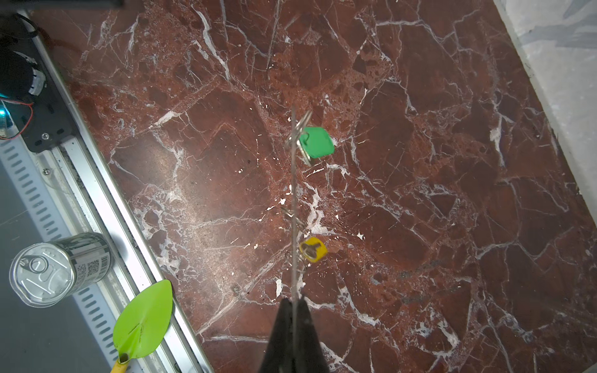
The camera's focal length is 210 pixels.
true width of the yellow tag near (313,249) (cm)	4
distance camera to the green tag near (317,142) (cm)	35
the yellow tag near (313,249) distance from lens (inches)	14
